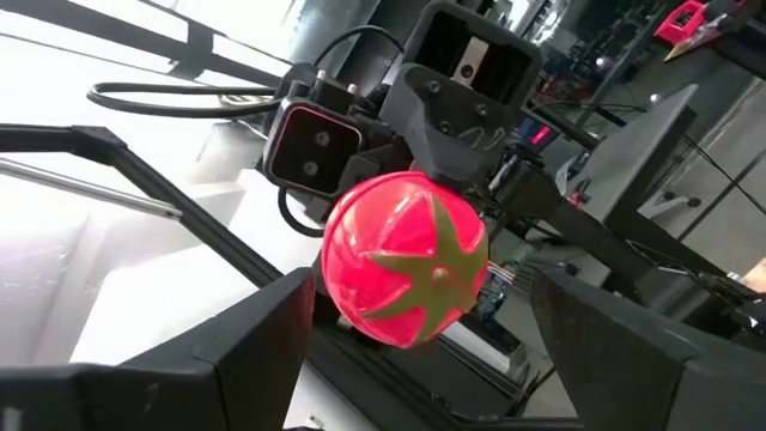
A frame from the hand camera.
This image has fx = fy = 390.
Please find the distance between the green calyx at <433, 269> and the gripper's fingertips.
6 millimeters

